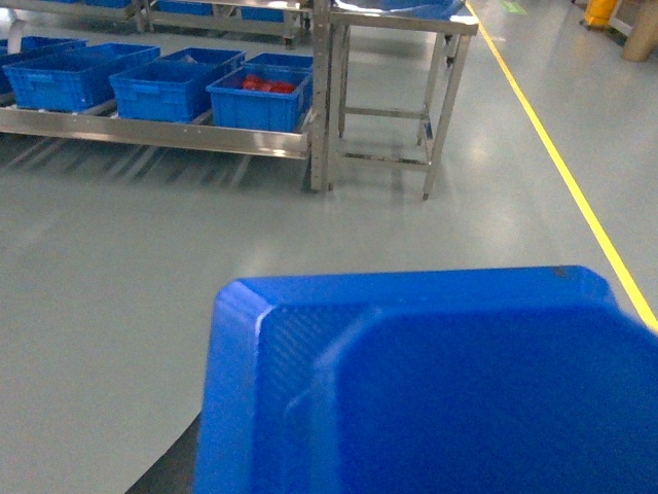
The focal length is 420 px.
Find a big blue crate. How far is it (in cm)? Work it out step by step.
Location: (259, 110)
Edge pixels: (210, 93), (304, 102)
Apparent size = √((304 − 210)² + (102 − 93)²) = 94 px
Actual size ≈ 38.0 cm
Distance from the camera = focal length × actual size / apparent size = 420 × 38.0 / 94 = 169.8 cm
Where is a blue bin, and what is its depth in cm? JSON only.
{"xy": [487, 381], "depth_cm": 6.1}
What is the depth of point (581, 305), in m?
0.068
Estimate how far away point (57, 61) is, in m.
1.879
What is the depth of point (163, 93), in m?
1.681
